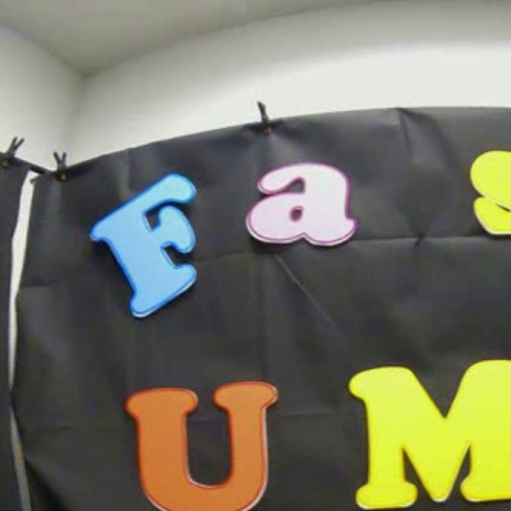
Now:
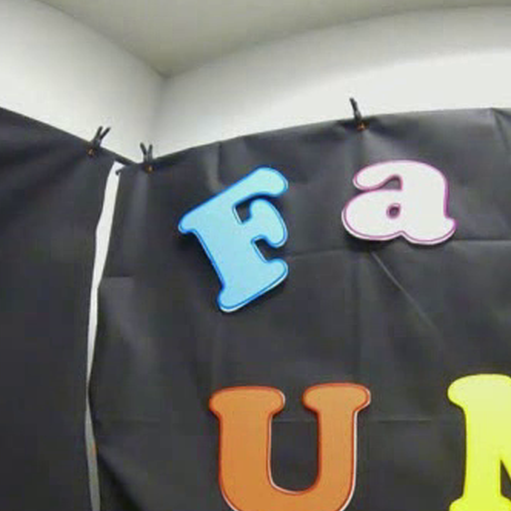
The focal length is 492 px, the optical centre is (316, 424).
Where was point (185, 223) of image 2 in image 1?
[97, 232]
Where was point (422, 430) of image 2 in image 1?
[327, 422]
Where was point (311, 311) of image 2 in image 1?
[219, 314]
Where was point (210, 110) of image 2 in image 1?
[126, 113]
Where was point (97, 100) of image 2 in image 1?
[15, 110]
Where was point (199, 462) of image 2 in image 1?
[120, 462]
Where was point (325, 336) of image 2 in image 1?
[233, 337]
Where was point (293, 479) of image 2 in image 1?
[208, 474]
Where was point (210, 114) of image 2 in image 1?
[126, 118]
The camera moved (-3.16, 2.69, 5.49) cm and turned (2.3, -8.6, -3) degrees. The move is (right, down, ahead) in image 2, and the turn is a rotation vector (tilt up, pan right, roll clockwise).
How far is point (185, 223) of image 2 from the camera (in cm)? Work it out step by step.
Same point in image 1: (97, 232)
Lens distortion: too large to triangulate
Estimated depth: about 98.9 cm
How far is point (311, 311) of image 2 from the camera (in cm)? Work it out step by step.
Same point in image 1: (219, 314)
Lens distortion: too large to triangulate
Estimated depth: about 91.3 cm
